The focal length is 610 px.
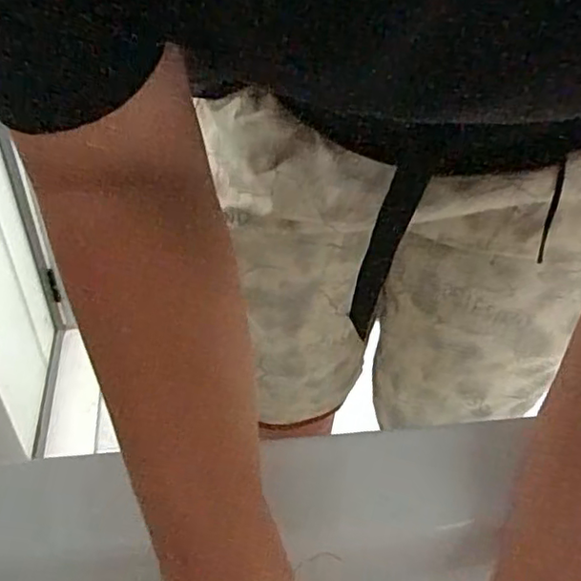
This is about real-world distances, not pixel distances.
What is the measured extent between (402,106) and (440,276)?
147 mm

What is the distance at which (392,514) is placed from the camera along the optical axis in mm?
332

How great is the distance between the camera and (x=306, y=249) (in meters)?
0.591

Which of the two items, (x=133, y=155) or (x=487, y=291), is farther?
(x=487, y=291)

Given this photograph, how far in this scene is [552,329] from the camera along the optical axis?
542 mm

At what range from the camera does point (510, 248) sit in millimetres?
513

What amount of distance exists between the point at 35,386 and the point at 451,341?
38.60 inches

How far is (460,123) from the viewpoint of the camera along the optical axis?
19.79 inches

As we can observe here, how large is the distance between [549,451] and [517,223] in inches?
9.48

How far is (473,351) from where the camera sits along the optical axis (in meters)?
0.571

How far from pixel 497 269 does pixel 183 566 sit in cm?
37.5

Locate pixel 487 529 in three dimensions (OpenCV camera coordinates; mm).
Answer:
(106, 128, 318)

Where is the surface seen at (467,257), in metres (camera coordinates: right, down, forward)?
(0.150, -0.025, 0.541)

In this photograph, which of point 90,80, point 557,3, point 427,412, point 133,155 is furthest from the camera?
point 427,412

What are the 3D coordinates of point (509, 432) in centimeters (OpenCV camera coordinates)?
(12.2, 8.0, 34.0)

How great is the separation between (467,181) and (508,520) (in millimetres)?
269

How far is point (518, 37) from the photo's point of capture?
472 millimetres

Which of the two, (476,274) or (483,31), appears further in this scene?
(476,274)

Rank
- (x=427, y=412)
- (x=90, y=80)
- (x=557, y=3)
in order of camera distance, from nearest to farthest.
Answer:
(x=90, y=80), (x=557, y=3), (x=427, y=412)

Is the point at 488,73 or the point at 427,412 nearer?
the point at 488,73

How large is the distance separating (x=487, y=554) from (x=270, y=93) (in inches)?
15.45

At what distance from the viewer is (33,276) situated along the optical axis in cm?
128.7

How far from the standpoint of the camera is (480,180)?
0.489 metres
